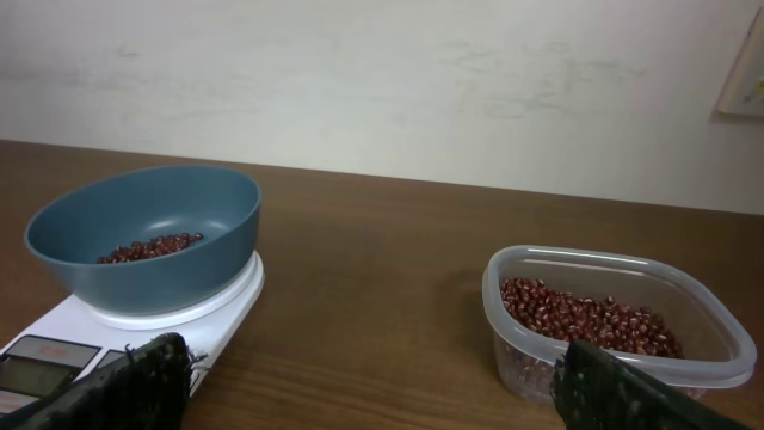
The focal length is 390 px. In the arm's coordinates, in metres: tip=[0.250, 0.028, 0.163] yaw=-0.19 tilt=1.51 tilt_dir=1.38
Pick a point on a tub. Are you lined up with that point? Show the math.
Tub: pixel (521, 356)
Spot straight below the gripper: below the picture
Offset right in the picture ≈ 0.096 m
Offset up in the picture ≈ 0.114 m
Picture right, in the arm's axes = (cos(yaw), sin(yaw)) = (cos(-0.19), sin(-0.19)) = (0.982, -0.189)
Picture up, in the arm's axes = (-sin(yaw), cos(yaw)) = (0.189, 0.982)
Move = offset right × picture right + offset up × picture up = 0.096 × (0.982, -0.189) + 0.114 × (0.189, 0.982) = (0.116, 0.094) m
Target = tip + move = (0.250, 0.028) + (0.116, 0.094) = (0.366, 0.122) m
Distance to move = √(0.116² + 0.094²) = 0.149 m
Lined up (within 0.02 m)? 0.149 ≥ 0.02, so no
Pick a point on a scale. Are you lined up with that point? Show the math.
Scale: pixel (229, 303)
Spot straight below the gripper: below the picture
Offset right in the picture ≈ -0.126 m
Offset up in the picture ≈ 0.191 m
Picture right, in the arm's axes = (cos(yaw), sin(yaw)) = (cos(-0.19), sin(-0.19)) = (0.982, -0.189)
Picture up, in the arm's axes = (-sin(yaw), cos(yaw)) = (0.189, 0.982)
Move = offset right × picture right + offset up × picture up = -0.126 × (0.982, -0.189) + 0.191 × (0.189, 0.982) = (-0.088, 0.211) m
Target = tip + move = (0.250, 0.028) + (-0.088, 0.211) = (0.162, 0.239) m
Distance to move = √((-0.088)² + 0.211²) = 0.229 m
Lined up (within 0.02 m)? 0.229 ≥ 0.02, so no
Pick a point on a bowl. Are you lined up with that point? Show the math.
Bowl: pixel (155, 284)
Spot straight below the gripper: below the picture
Offset right in the picture ≈ -0.153 m
Offset up in the picture ≈ 0.145 m
Picture right, in the arm's axes = (cos(yaw), sin(yaw)) = (cos(-0.19), sin(-0.19)) = (0.982, -0.189)
Picture up, in the arm's axes = (-sin(yaw), cos(yaw)) = (0.189, 0.982)
Move = offset right × picture right + offset up × picture up = -0.153 × (0.982, -0.189) + 0.145 × (0.189, 0.982) = (-0.123, 0.171) m
Target = tip + move = (0.250, 0.028) + (-0.123, 0.171) = (0.127, 0.199) m
Distance to move = √((-0.123)² + 0.171²) = 0.211 m
Lined up (within 0.02 m)? 0.211 ≥ 0.02, so no
